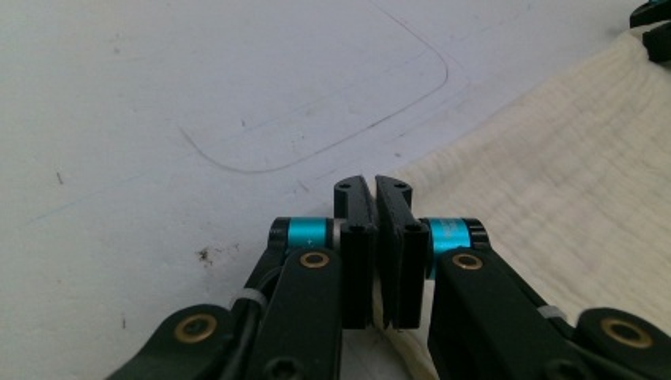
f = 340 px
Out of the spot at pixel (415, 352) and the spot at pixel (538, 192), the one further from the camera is the spot at pixel (538, 192).
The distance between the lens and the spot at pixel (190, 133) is fourteen centimetres.
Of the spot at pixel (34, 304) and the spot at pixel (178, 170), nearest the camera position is the spot at pixel (34, 304).
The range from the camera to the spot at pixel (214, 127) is fourteen centimetres.
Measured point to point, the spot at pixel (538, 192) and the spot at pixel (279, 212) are eleven centimetres apart.
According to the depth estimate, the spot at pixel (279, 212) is twelve centimetres from the camera.
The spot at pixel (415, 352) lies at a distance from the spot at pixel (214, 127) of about eleven centimetres.
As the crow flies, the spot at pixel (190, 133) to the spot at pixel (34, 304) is seven centimetres.
